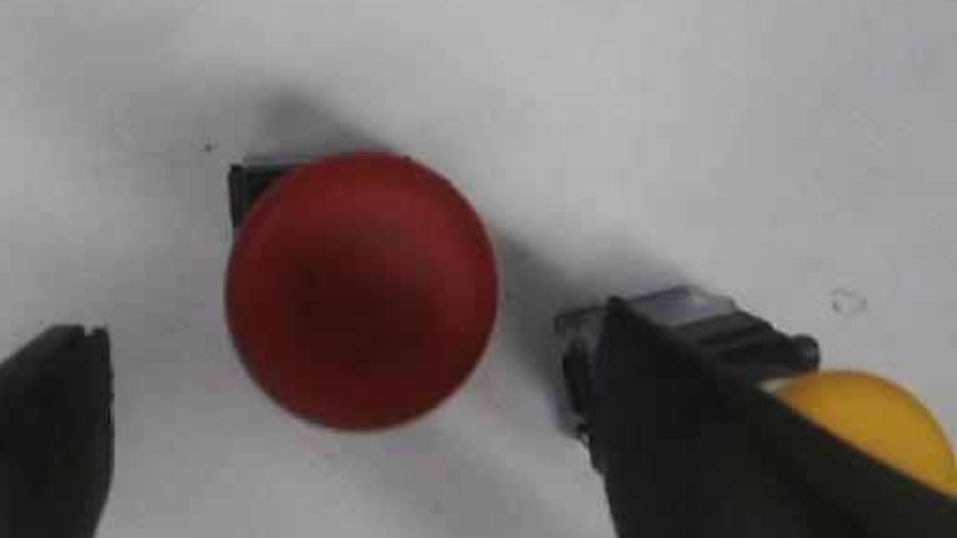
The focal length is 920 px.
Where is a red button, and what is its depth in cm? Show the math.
Position in the image: (358, 286)
Opposite edges: (351, 153), (372, 429)
Span in pixels = sqrt((372 - 351)^2 + (429 - 153)^2) = 277 px
Actual span: about 3.9 cm
Distance from the camera = focal length * actual span / span in pixels = 920 * 3.9 / 277 = 13.0 cm
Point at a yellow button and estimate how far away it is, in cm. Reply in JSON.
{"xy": [882, 429], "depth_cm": 13.8}
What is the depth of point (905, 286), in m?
0.221
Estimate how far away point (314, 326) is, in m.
0.127
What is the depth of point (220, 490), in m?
0.202
